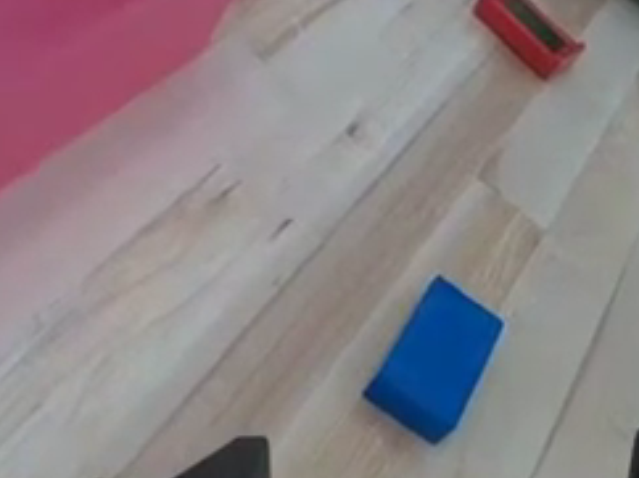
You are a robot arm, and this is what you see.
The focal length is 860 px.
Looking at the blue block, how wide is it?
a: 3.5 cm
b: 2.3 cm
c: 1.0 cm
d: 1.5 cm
a
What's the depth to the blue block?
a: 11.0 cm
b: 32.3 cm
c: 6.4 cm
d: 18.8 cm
b
